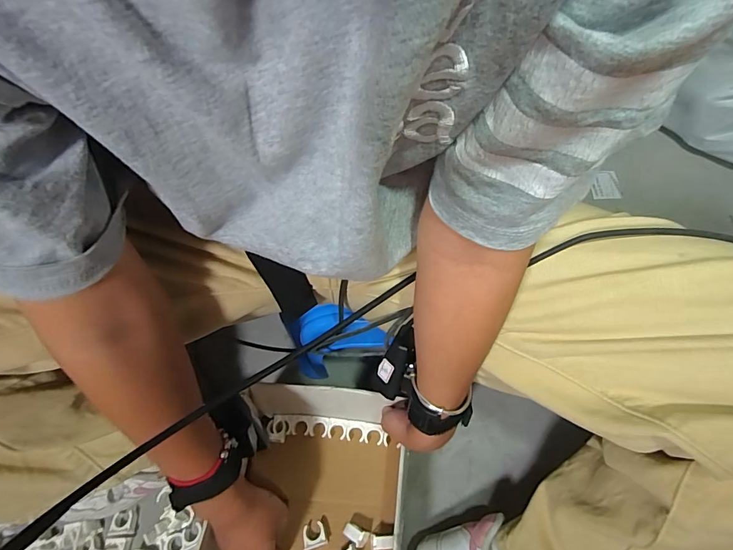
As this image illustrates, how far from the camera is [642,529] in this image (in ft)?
0.94

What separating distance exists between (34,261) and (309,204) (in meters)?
0.14

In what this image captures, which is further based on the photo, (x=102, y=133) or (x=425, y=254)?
(x=425, y=254)

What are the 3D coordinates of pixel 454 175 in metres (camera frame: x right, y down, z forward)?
(0.044, -0.049, 0.194)

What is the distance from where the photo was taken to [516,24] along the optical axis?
127 millimetres

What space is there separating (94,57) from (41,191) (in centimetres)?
7.0

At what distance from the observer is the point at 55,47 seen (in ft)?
0.53

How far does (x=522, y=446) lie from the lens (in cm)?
53.2

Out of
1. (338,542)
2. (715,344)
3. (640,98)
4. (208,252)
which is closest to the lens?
(640,98)

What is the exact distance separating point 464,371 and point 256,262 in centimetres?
19.2

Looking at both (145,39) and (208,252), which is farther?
(208,252)

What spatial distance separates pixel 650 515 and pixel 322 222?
1.072 ft

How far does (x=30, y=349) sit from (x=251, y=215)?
0.652 ft

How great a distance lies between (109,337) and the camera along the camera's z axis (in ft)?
0.87

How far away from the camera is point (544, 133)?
148mm

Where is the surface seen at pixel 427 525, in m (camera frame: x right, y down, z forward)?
(0.080, 0.318, 0.506)

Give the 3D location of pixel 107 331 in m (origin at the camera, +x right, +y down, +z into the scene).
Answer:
(-0.159, 0.035, 0.264)

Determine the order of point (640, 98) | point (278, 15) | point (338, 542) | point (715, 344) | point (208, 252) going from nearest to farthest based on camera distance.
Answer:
1. point (640, 98)
2. point (278, 15)
3. point (715, 344)
4. point (208, 252)
5. point (338, 542)

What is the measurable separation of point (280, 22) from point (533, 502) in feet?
1.47

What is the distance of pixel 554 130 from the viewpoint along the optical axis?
146 millimetres

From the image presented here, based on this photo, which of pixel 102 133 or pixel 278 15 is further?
pixel 102 133

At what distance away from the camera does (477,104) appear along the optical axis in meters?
0.16

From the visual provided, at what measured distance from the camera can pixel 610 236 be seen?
27.5 centimetres
